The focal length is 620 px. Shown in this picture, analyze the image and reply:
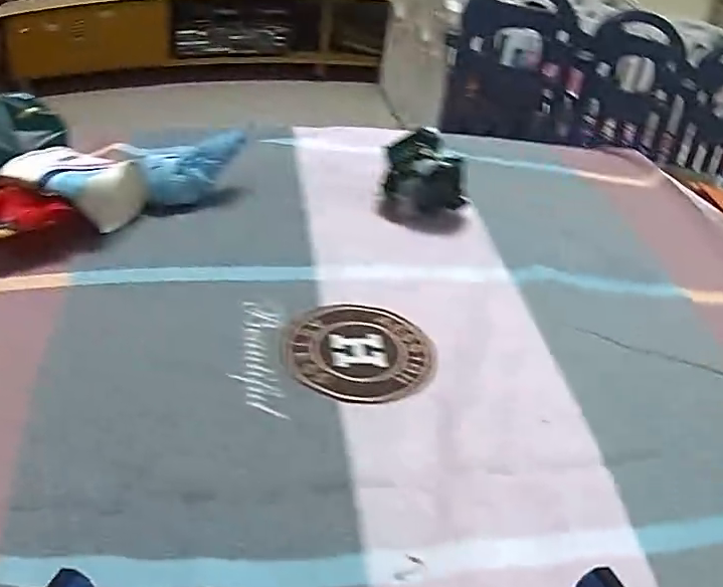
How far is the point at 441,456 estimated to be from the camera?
0.28m

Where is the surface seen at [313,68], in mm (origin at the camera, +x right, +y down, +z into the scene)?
(-187, -935, 2433)

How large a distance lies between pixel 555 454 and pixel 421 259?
0.18 meters

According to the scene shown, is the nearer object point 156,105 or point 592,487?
point 592,487

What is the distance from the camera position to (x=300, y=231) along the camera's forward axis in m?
0.44

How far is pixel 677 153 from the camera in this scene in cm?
178.7

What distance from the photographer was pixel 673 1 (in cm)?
233.7

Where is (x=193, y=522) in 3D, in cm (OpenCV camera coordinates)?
(-6.9, 9.3, 23.5)

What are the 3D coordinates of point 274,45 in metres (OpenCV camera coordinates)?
(-0.324, -0.979, 2.267)

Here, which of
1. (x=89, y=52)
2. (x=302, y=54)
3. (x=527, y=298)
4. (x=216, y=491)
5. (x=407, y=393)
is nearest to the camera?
(x=216, y=491)

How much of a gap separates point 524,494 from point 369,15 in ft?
7.80

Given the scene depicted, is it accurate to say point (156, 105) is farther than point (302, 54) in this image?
No

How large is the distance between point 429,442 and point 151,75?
2.41m

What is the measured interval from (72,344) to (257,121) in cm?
176.3

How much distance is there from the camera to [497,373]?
33.6 cm

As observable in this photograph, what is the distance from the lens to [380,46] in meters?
2.38

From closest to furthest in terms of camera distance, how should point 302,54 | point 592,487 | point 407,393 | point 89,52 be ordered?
point 592,487 → point 407,393 → point 89,52 → point 302,54

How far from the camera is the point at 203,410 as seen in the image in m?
0.29

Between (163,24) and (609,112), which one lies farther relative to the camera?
(163,24)

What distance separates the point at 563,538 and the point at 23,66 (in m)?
2.44

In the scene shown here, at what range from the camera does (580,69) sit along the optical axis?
1.60 meters

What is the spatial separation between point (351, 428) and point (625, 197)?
0.43 m

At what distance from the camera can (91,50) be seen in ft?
6.72
